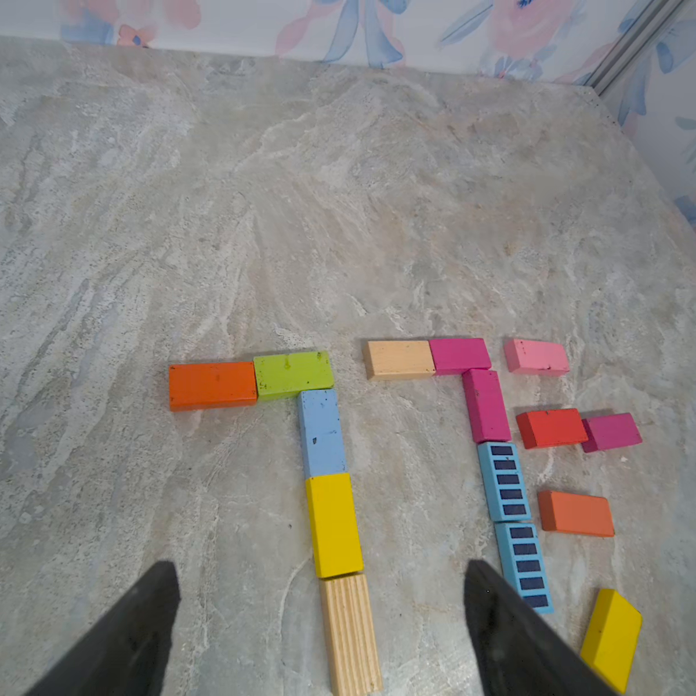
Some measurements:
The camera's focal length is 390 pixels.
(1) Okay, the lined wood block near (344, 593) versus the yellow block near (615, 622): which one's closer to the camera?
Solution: the lined wood block
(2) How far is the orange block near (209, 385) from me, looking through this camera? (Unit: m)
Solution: 0.281 m
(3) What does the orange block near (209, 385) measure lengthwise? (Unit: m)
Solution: 0.060 m
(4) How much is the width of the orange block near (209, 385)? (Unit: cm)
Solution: 3.0 cm
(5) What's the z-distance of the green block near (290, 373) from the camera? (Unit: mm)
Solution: 301 mm
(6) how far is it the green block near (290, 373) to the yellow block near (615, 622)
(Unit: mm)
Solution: 304 mm
